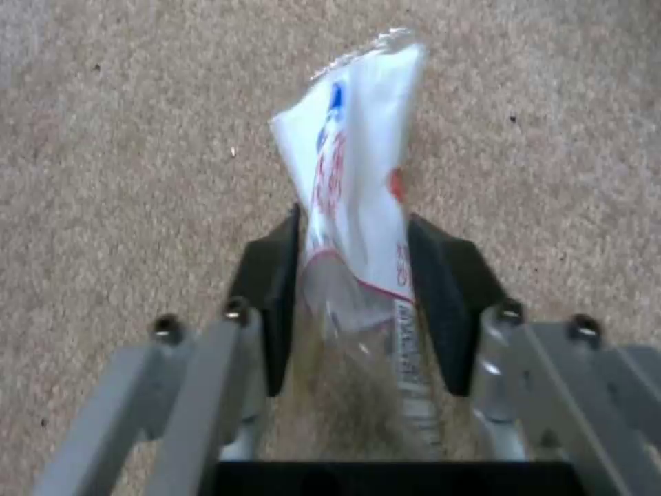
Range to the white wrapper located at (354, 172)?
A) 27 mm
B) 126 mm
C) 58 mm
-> B)
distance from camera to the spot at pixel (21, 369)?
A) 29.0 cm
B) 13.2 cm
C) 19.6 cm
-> B)
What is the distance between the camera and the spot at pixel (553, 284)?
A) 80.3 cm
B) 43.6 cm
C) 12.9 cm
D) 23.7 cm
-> C)
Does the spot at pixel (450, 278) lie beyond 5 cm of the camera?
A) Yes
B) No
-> A)
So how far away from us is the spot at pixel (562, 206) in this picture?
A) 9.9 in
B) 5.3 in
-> B)
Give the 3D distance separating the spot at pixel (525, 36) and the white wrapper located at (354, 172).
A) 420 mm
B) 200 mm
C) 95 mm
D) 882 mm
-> C)
